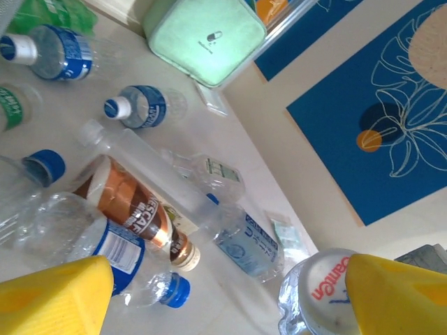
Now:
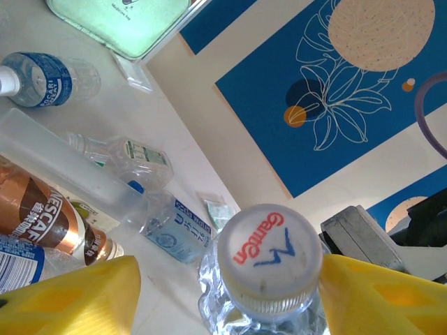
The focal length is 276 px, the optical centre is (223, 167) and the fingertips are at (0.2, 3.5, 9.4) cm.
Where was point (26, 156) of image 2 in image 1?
[134, 166]
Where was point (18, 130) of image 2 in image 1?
[130, 145]
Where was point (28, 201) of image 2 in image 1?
[135, 200]
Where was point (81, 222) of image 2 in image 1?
[170, 224]
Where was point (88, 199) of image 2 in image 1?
[175, 205]
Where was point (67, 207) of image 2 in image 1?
[160, 209]
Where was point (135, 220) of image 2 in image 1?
[211, 228]
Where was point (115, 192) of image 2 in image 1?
[196, 202]
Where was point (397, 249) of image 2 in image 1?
out of view
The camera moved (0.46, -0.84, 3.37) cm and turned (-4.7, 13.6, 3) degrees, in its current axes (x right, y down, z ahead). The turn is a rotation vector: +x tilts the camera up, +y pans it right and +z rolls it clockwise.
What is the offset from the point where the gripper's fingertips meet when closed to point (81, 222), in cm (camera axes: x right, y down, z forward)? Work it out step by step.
Same point in image 1: (170, 224)
Lens distortion: small
Without the rotation = (170, 224) rotated by (4.7, -13.6, -3) degrees = (102, 209)
Shift in x = 102 - 81 = 21 px
Pixels from centre = 102 - 223 = -121 px
Depth = (focal length × move right - pixels from centre × move ahead) / shift = (276 × 0.46 - (-121) × 3.37) / 21 = (126.96 - (-407.77)) / 21 = 534.73 / 21 = 25.5 cm
Right of the camera ≈ -13.3 cm
Down from the camera ≈ 5.2 cm
Offset = (right, down, depth) - fingertips = (-13.3, 5.2, 25.5) - (0.2, 3.5, 9.4) = (-13.5, 1.7, 16.1) cm
Between the fingers? no
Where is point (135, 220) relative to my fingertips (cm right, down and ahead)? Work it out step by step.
Same point in image 1: (211, 228)
Lens distortion: small
Without the rotation = (211, 228) rotated by (4.7, -13.6, -3) degrees = (147, 209)
Shift in x = 147 - 135 = 12 px
Pixels from centre = 147 - 223 = -76 px
Depth = (focal length × move right - pixels from centre × move ahead) / shift = (276 × 0.46 - (-76) × 3.37) / 12 = (126.96 - (-256.12)) / 12 = 383.08 / 12 = 31.9 cm
Right of the camera ≈ -10.3 cm
Down from the camera ≈ 6.3 cm
Offset = (right, down, depth) - fingertips = (-10.3, 6.3, 31.9) - (0.2, 3.5, 9.4) = (-10.5, 2.8, 22.5) cm
Between the fingers? no
